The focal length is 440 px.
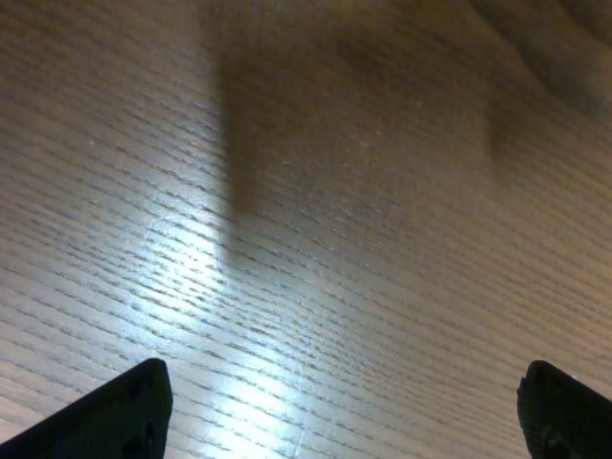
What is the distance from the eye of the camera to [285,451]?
0.17m

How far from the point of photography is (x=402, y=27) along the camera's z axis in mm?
127

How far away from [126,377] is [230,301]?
66 mm

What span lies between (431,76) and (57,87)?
109mm

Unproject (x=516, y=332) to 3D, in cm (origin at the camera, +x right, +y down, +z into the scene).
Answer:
(7.7, 3.8, 15.5)

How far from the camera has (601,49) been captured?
127mm

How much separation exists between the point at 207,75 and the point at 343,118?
1.64 inches

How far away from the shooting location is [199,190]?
0.14 m

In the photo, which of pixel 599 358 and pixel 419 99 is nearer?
pixel 419 99

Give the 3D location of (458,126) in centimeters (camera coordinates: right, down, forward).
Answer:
(4.8, -3.2, 13.4)

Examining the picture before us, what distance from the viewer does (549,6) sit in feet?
0.41

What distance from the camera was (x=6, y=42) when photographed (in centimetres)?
12.9

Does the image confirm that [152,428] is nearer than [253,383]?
Yes

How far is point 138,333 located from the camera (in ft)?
0.51

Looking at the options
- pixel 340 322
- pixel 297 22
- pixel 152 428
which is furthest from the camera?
pixel 340 322

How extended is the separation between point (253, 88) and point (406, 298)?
0.279ft

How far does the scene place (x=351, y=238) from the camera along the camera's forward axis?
145 millimetres

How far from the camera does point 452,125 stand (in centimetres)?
13.4

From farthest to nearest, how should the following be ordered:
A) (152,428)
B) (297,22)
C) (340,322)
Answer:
(340,322) > (297,22) > (152,428)

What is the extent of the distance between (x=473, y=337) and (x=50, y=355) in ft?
0.48

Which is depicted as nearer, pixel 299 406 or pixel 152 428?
pixel 152 428

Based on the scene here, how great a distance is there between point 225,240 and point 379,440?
3.86 inches

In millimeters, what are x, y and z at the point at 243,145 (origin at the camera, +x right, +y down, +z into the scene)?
(-19, -26, 137)
